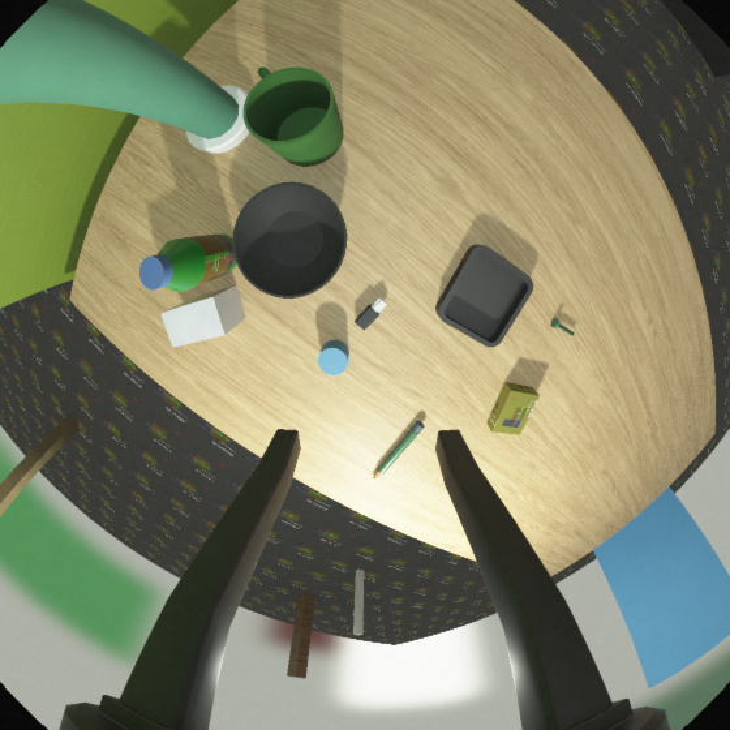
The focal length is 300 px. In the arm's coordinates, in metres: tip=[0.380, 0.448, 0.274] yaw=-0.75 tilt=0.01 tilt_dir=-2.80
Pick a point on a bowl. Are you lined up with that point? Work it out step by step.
Bowl: pixel (290, 240)
Where the gripper would land: (369, 302)
Error right in the picture ≈ -0.091 m
Error up in the picture ≈ 0.077 m
Picture right, in the arm's axes = (cos(yaw), sin(yaw)) = (cos(-0.75), sin(-0.75)) = (0.732, -0.682)
Picture up, in the arm's axes = (-sin(yaw), cos(yaw)) = (0.682, 0.732)
Move = error right × picture right + error up × picture up = -0.091 × (0.732, -0.682) + 0.077 × (0.682, 0.732) = (-0.014, 0.118) m
New position = tip + move = (0.380, 0.448) + (-0.014, 0.118) = (0.366, 0.566) m
Length of the move = √((-0.014)² + 0.118²) = 0.119 m
Lined up (within 0.02 m)? 0.119 ≥ 0.02, so no
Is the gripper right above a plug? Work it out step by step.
Plug: pixel (370, 313)
Where the gripper would land: (369, 302)
Error right in the picture ≈ 0.002 m
Error up in the picture ≈ -0.011 m
Picture right, in the arm's axes = (cos(yaw), sin(yaw)) = (cos(-0.75), sin(-0.75)) = (0.732, -0.682)
Picture up, in the arm's axes = (-sin(yaw), cos(yaw)) = (0.682, 0.732)
Move = error right × picture right + error up × picture up = 0.002 × (0.732, -0.682) + (-0.011) × (0.682, 0.732) = (-0.006, -0.009) m
New position = tip + move = (0.380, 0.448) + (-0.006, -0.009) = (0.374, 0.439) m
Length of the move = √((-0.006)² + (-0.009)²) = 0.011 m
Lined up (within 0.02 m)? 0.011 < 0.02, so yes
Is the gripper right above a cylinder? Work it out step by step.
Cylinder: pixel (334, 357)
Where the gripper would land: (369, 302)
Error right in the picture ≈ -0.042 m
Error up in the picture ≈ -0.061 m
Picture right, in the arm's axes = (cos(yaw), sin(yaw)) = (cos(-0.75), sin(-0.75)) = (0.732, -0.682)
Picture up, in the arm's axes = (-sin(yaw), cos(yaw)) = (0.682, 0.732)
Move = error right × picture right + error up × picture up = -0.042 × (0.732, -0.682) + (-0.061) × (0.682, 0.732) = (-0.072, -0.016) m
New position = tip + move = (0.380, 0.448) + (-0.072, -0.016) = (0.308, 0.432) m
Length of the move = √((-0.072)² + (-0.016)²) = 0.074 m
Lined up (within 0.02 m)? 0.074 ≥ 0.02, so no
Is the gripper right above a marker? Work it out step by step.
Marker: pixel (399, 449)
Where the gripper would land: (369, 302)
Error right in the picture ≈ 0.045 m
Error up in the picture ≈ -0.215 m
Picture right, in the arm's axes = (cos(yaw), sin(yaw)) = (cos(-0.75), sin(-0.75)) = (0.732, -0.682)
Picture up, in the arm's axes = (-sin(yaw), cos(yaw)) = (0.682, 0.732)
Move = error right × picture right + error up × picture up = 0.045 × (0.732, -0.682) + (-0.215) × (0.682, 0.732) = (-0.114, -0.188) m
New position = tip + move = (0.380, 0.448) + (-0.114, -0.188) = (0.266, 0.260) m
Length of the move = √((-0.114)² + (-0.188)²) = 0.220 m
Lined up (within 0.02 m)? 0.220 ≥ 0.02, so no
